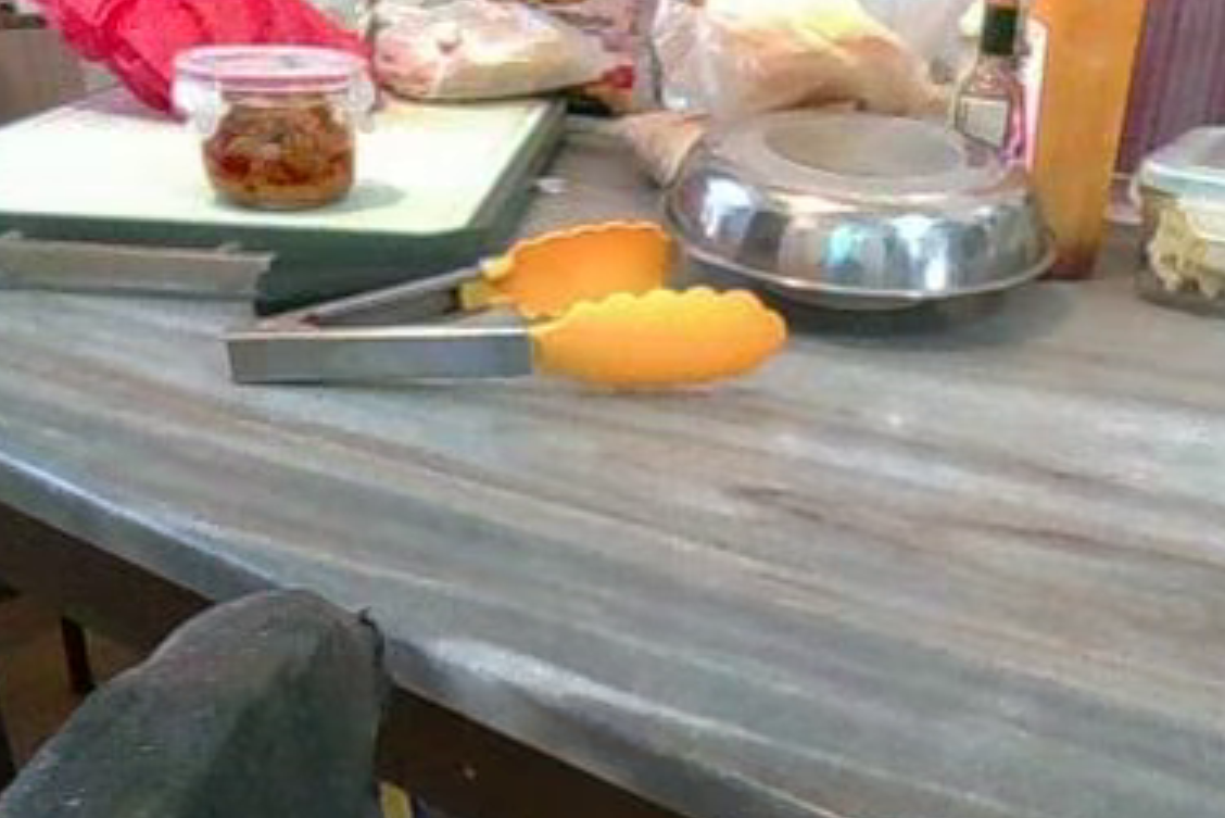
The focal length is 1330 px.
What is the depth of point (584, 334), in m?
0.434
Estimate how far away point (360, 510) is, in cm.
36.4
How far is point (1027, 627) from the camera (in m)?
0.326
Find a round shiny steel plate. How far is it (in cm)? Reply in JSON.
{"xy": [835, 210], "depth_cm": 51.3}
